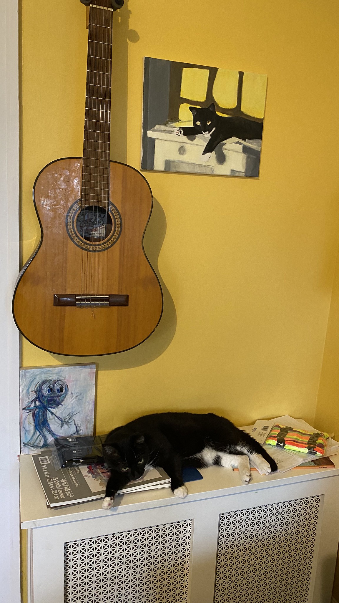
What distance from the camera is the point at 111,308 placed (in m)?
1.38

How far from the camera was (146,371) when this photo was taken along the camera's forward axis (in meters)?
1.63

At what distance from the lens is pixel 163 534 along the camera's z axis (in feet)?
4.47

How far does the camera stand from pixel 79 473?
4.45ft

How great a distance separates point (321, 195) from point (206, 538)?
130cm

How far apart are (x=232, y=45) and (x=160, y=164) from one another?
483 millimetres

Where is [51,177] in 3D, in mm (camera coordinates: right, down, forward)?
(-334, -352, 1273)

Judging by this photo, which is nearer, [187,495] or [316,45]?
[187,495]

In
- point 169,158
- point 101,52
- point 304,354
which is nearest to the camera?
point 101,52

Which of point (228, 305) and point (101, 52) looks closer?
point (101, 52)

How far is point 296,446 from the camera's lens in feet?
5.22

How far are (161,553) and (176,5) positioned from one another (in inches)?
67.6

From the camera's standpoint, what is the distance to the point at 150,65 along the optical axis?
1.42 meters

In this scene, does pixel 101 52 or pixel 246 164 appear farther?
pixel 246 164

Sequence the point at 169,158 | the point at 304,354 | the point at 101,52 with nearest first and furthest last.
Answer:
the point at 101,52, the point at 169,158, the point at 304,354

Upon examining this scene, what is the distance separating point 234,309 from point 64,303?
2.23 feet

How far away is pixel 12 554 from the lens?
152 centimetres

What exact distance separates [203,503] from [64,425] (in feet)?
1.72

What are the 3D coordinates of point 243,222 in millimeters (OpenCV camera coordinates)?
(274, -292, 1654)

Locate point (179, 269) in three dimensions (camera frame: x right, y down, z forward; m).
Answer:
(0.03, -0.11, 1.60)

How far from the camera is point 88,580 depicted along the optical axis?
4.27 feet

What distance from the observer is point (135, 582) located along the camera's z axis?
1.36 meters

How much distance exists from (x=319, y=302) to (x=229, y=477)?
0.81m
